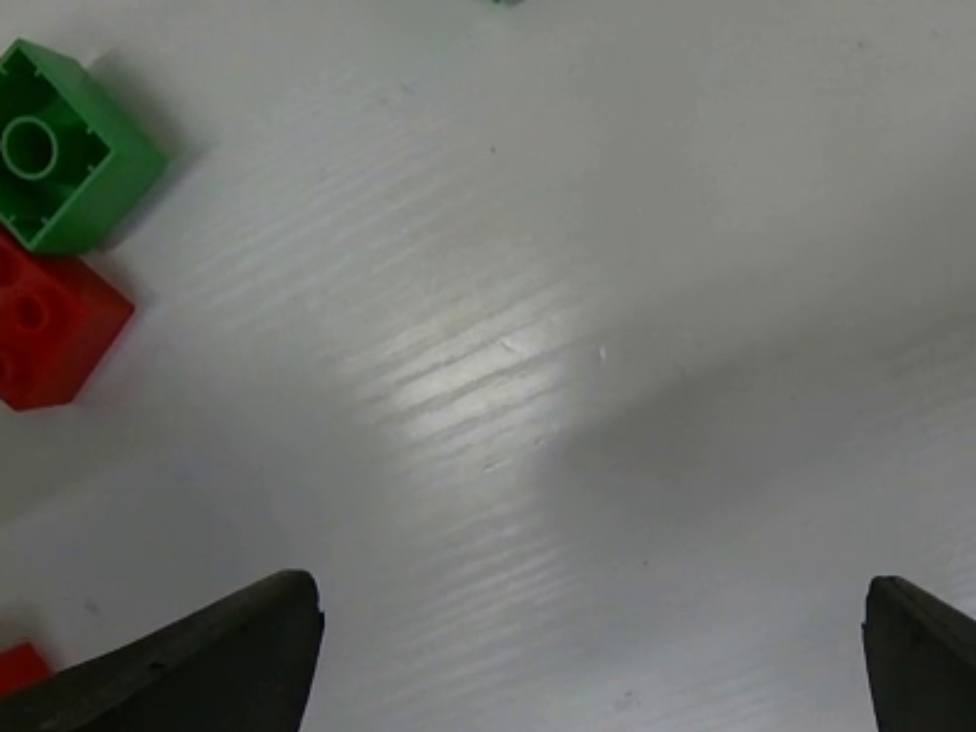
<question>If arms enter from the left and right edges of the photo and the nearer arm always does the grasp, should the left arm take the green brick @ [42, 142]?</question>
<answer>Yes</answer>
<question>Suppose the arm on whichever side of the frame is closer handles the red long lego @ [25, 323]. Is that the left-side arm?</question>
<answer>Yes</answer>
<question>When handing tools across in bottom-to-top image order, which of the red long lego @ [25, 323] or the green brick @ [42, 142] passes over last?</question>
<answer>The green brick</answer>
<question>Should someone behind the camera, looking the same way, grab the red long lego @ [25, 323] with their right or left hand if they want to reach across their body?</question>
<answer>Right</answer>
